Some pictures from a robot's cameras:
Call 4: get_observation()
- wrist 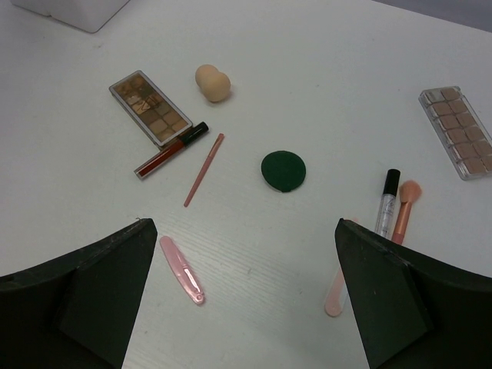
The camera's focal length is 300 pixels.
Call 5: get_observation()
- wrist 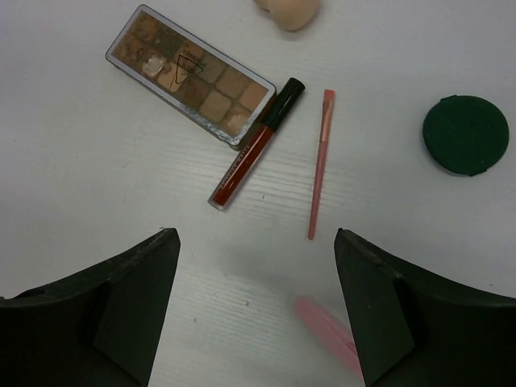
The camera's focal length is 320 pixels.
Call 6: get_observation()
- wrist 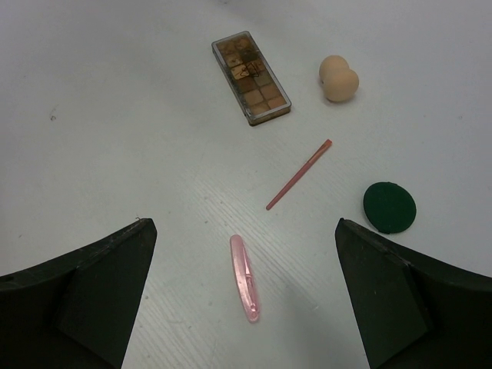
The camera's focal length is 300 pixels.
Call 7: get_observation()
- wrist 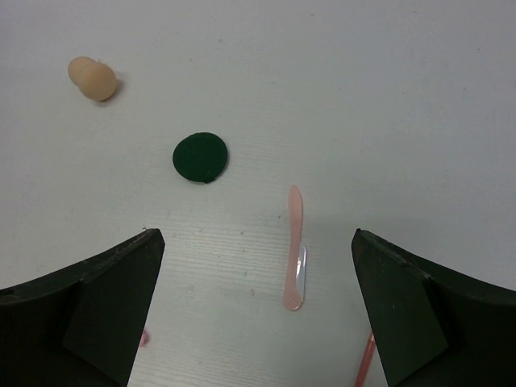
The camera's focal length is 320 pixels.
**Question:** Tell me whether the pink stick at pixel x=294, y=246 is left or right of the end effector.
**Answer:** right

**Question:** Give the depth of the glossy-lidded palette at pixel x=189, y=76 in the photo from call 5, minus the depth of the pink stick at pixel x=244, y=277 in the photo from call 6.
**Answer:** -4.7cm

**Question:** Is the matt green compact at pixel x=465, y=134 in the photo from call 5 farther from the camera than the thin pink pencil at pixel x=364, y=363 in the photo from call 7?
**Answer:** nope

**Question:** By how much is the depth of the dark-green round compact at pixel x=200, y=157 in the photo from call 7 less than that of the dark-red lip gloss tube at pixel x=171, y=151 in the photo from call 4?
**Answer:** 6.2cm

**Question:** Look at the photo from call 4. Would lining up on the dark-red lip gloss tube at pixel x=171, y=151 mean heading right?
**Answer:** nope

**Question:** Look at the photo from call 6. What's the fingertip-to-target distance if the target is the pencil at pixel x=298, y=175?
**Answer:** about 17.7cm

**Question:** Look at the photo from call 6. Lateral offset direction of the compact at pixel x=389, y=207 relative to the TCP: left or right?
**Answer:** right

